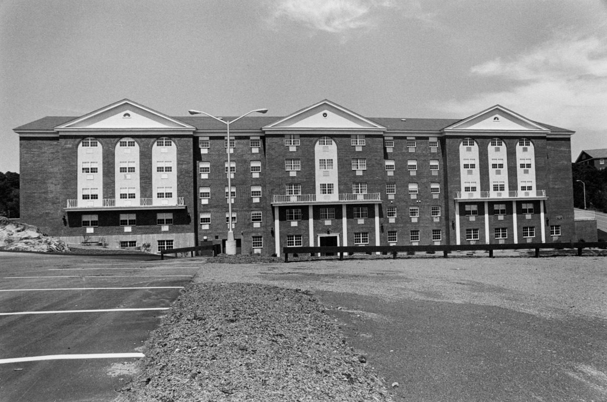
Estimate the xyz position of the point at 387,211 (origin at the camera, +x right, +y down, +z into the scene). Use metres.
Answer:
(9.58, 1.18, 45.72)

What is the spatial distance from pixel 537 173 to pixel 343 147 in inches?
943

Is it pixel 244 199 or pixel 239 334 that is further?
pixel 244 199

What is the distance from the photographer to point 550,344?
688 cm

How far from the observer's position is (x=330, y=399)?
4.27 m

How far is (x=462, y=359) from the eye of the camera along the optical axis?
6113mm

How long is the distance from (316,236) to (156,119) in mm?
21537

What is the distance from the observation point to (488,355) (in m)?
6.32

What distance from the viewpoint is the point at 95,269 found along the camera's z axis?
16.9m

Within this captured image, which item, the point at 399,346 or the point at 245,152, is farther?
the point at 245,152

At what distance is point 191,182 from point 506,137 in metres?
37.2

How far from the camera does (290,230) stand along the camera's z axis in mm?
43594

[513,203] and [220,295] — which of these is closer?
[220,295]

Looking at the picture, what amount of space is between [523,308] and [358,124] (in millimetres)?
37702

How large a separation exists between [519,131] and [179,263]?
43.4m

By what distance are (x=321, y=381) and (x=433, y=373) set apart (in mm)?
1842

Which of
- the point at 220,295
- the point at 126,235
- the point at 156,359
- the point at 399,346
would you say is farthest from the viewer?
the point at 126,235

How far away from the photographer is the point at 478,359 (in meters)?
6.12

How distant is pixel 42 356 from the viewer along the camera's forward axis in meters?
5.72

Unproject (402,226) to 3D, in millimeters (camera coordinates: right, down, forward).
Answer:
(11304, 2905, 45719)

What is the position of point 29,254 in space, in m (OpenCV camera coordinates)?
(-18.09, 3.55, 26.45)

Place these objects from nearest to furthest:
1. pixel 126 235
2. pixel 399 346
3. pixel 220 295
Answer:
1. pixel 399 346
2. pixel 220 295
3. pixel 126 235

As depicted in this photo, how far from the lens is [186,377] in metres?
4.54
